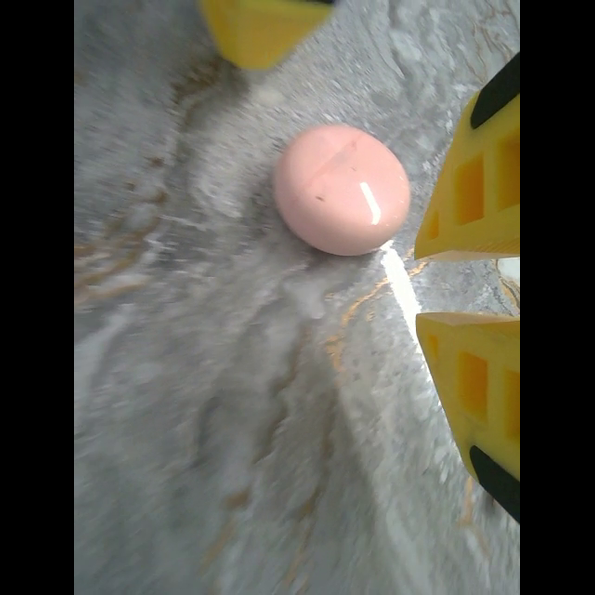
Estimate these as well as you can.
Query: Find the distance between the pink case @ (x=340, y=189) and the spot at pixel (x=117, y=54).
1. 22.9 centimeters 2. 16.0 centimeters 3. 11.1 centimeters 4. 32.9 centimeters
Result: 3
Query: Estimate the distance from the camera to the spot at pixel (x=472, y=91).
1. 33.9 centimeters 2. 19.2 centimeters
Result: 2
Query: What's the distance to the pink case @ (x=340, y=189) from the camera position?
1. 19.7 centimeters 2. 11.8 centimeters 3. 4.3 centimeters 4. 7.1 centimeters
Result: 2
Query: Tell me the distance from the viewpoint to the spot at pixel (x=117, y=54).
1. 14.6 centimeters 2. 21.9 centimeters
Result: 1
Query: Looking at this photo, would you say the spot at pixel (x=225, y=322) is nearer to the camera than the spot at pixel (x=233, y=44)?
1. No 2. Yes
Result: 2
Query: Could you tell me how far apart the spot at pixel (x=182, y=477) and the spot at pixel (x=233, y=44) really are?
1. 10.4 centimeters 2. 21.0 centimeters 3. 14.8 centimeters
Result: 3
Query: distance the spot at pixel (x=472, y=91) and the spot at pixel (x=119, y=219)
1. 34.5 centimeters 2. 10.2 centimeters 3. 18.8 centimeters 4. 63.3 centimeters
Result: 3
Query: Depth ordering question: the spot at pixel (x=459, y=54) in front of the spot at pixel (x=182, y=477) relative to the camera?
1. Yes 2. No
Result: 2
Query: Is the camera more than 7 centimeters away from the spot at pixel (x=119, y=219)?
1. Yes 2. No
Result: 1
